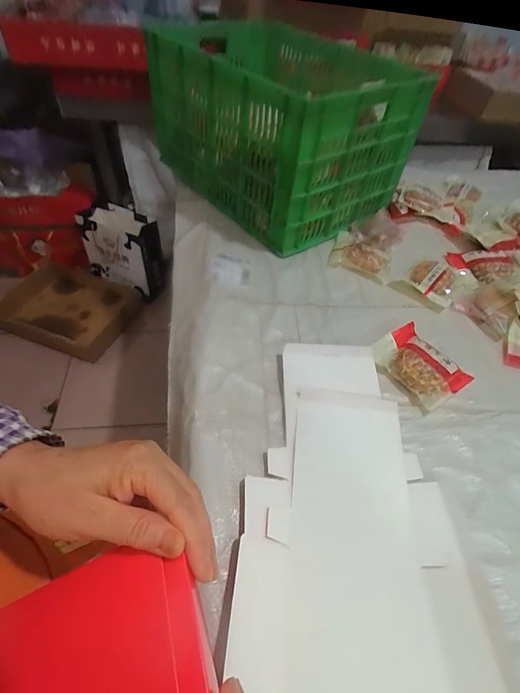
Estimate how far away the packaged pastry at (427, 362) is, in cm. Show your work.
Endpoints: (383, 336), (449, 397)
Physical span ≈ 12.4 cm
Apparent span = √((449 - 383)² + (397 - 336)²) = 90 px
Focal length ≈ 350 px
Depth = focal length × physical span / apparent span = 350 × 12.4 / 90 = 48.2 cm
